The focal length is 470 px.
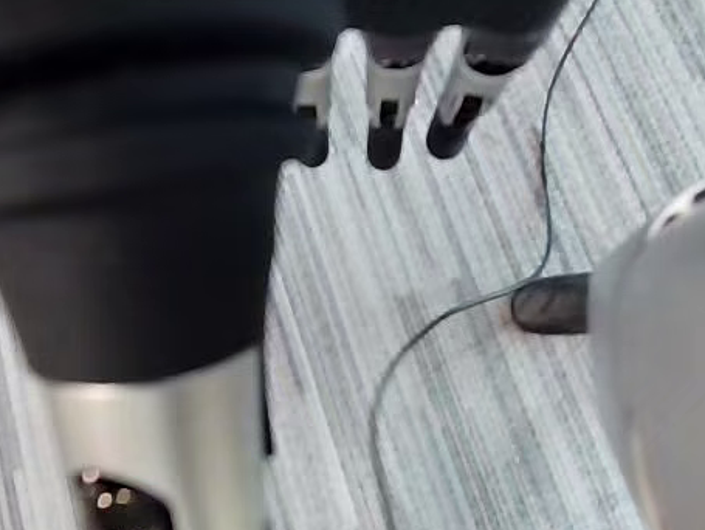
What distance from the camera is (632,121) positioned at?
0.583m

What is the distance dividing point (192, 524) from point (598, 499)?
577 millimetres

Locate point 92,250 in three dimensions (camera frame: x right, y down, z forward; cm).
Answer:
(-4.0, -0.2, 6.8)

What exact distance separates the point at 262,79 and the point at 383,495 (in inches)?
24.51

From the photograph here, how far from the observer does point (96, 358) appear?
0.072m

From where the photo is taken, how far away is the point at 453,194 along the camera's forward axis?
61.9 cm

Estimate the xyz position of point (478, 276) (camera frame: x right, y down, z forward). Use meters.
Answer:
(0.156, 0.015, 0.599)

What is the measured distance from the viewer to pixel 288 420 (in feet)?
2.062

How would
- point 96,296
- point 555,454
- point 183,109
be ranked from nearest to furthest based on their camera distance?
point 183,109 → point 96,296 → point 555,454

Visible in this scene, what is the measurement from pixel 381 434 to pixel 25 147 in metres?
0.601

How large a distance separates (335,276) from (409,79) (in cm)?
48.3

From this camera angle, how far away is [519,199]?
23.66 inches

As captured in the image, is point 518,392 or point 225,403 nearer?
point 225,403

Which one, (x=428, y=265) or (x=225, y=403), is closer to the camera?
(x=225, y=403)

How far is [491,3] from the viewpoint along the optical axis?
0.071 meters

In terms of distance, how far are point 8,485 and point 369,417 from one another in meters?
0.646

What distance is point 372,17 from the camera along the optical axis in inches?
2.78

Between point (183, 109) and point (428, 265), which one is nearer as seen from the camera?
point (183, 109)

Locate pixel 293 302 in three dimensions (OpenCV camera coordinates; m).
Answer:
(-0.083, 0.054, 0.649)

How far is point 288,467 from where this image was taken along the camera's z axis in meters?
0.621

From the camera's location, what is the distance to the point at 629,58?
23.39 inches

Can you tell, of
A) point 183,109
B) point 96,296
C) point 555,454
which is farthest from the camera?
point 555,454

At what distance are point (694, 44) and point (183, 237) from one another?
71.6 cm
